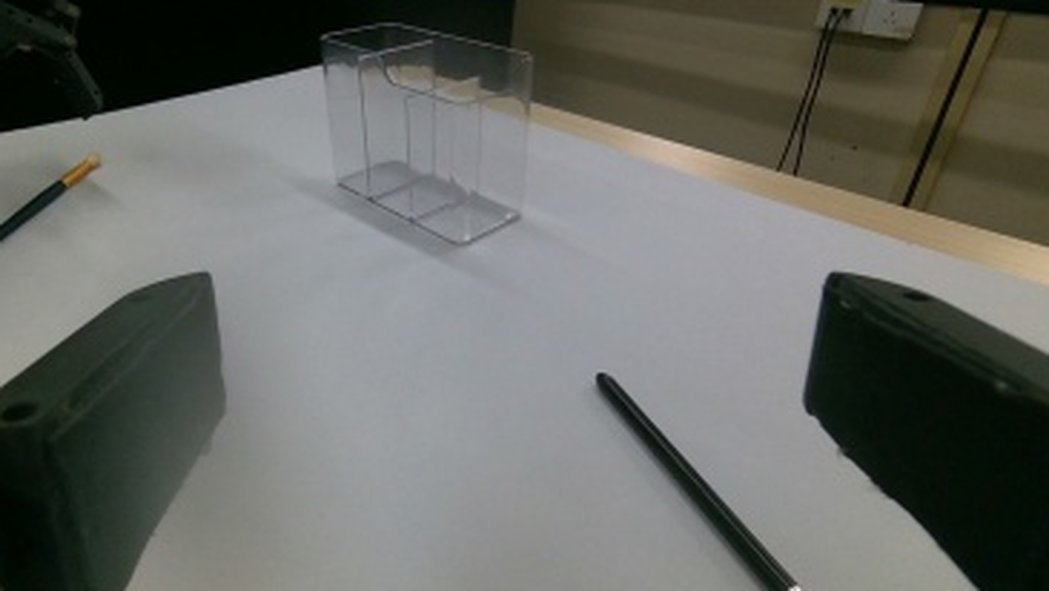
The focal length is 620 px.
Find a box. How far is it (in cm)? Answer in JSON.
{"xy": [411, 113], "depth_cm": 34.5}
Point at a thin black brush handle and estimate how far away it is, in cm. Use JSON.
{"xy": [760, 563], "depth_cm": 18.7}
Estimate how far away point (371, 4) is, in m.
1.117
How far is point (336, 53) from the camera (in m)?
0.376
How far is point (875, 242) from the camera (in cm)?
36.5
